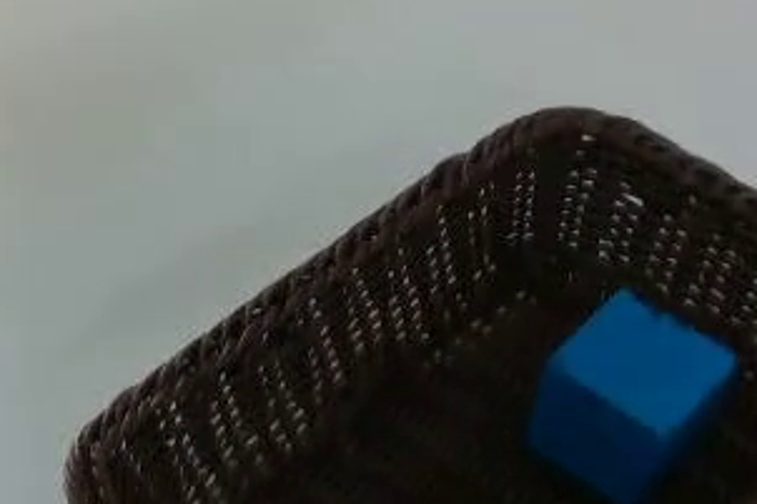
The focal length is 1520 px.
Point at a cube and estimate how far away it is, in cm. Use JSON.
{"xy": [632, 394], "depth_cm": 54.6}
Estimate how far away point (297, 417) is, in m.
0.601
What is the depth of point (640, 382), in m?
0.549
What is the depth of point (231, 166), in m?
0.728
